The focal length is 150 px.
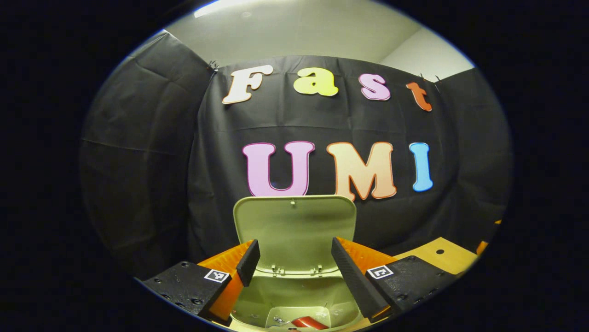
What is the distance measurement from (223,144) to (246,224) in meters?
0.536

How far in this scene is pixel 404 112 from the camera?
56.3 cm

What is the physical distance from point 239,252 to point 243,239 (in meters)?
0.109

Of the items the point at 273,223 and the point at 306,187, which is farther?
the point at 306,187

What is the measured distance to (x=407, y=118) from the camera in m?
0.559

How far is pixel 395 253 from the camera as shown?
1.815ft

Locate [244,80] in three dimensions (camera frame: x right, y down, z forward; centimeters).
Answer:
(-27.9, -54.8, 64.7)

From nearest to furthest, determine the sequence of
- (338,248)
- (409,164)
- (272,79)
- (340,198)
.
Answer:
(338,248) → (340,198) → (409,164) → (272,79)

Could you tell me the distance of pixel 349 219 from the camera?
191 millimetres

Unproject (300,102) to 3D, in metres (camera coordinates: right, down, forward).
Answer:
(0.027, -0.342, 0.615)

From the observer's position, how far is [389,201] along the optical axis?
54.9cm

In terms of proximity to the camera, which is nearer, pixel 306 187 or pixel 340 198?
pixel 340 198

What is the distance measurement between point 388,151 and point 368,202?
0.279 metres

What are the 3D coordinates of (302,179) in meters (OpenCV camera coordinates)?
(0.033, 0.055, 0.579)

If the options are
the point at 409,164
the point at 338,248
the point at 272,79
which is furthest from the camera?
the point at 272,79

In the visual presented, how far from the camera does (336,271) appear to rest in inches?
8.15

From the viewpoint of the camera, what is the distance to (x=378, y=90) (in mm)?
594

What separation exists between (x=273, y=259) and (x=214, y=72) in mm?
1150

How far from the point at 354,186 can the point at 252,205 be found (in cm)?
48.8

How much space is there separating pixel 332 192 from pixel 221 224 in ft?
1.846

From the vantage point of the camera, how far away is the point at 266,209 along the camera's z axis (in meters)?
0.192

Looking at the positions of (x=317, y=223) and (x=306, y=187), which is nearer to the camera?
(x=317, y=223)

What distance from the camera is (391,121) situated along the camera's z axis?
1.889ft
